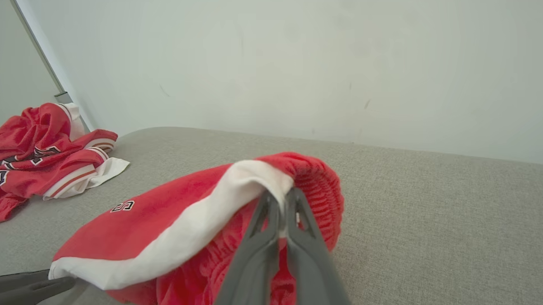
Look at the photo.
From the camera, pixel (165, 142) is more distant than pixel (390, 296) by 32.2 cm.
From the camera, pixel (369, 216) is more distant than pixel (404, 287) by 6.4 cm.
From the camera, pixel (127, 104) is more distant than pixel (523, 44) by 58.7 cm.
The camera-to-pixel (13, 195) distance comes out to 39.6 cm.
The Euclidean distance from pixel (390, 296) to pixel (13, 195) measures 49.9 cm.
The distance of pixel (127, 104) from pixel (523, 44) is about 100.8 cm.
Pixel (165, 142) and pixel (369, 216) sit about 38.1 cm from each other.
